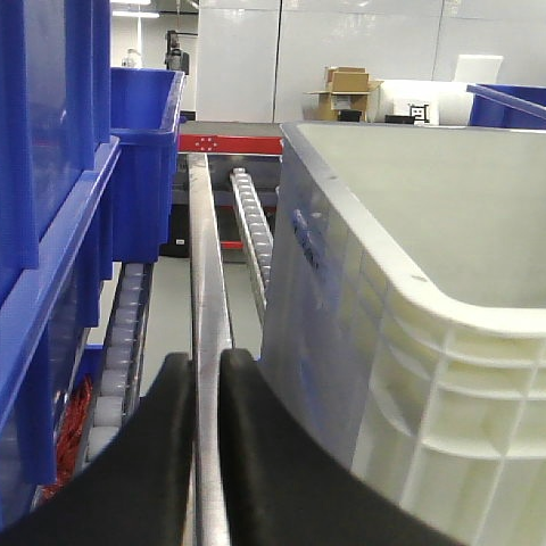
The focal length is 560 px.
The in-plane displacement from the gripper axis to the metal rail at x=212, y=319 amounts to 11 millimetres to the right and 176 millimetres down.
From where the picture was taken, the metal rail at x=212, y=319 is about 511 millimetres away.
